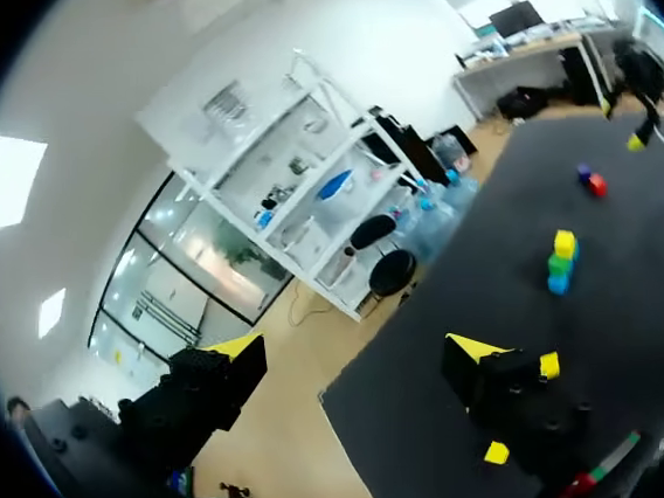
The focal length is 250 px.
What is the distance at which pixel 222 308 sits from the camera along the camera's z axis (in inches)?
124.64

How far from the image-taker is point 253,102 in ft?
5.37

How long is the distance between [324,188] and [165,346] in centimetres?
332.4

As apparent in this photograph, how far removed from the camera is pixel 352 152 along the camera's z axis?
2.01 meters

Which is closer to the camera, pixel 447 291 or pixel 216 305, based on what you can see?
pixel 447 291

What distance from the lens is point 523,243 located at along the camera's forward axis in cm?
41.3

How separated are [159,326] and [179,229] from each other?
4.866 feet

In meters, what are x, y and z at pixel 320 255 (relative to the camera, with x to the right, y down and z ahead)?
(-0.075, 0.043, 1.647)

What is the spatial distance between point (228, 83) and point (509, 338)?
5.933ft

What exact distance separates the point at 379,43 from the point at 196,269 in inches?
135.13

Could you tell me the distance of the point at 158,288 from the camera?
9.010 ft

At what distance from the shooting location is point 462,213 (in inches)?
52.21

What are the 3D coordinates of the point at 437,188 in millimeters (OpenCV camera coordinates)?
(699, -403, 1495)

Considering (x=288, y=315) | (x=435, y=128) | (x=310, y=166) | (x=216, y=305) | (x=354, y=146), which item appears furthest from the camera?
(x=216, y=305)

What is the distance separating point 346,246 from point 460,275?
1.26 metres

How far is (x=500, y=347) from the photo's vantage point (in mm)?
327

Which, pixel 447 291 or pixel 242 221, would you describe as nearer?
pixel 447 291

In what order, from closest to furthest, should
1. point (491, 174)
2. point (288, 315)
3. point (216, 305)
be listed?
point (491, 174) → point (288, 315) → point (216, 305)

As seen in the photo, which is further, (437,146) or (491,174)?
(437,146)

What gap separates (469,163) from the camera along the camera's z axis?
195.9 cm

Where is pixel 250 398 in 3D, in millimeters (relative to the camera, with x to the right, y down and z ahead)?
(-883, 1552, 2140)

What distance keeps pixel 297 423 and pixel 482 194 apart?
1.87m

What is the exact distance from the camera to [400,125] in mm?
1952
